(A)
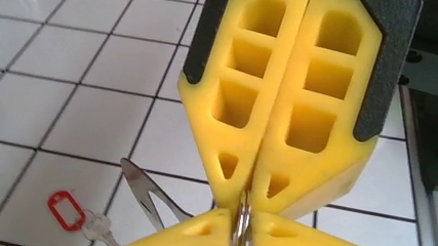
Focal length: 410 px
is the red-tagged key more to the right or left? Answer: Left.
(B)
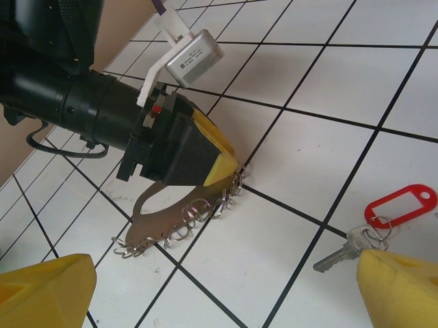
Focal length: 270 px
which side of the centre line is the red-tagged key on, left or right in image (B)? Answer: Right.
